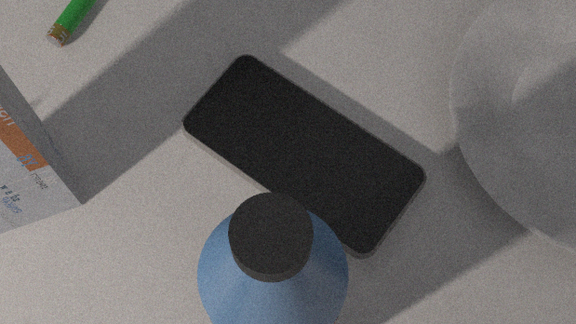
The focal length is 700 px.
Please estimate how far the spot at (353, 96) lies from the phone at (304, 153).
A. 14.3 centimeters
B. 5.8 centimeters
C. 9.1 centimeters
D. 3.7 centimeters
B

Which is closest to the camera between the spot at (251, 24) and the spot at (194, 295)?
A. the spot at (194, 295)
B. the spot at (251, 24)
A

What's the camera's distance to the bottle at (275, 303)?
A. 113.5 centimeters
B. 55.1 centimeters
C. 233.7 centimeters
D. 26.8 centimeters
D

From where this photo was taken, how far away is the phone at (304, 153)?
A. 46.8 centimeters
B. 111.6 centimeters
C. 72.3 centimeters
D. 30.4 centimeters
A

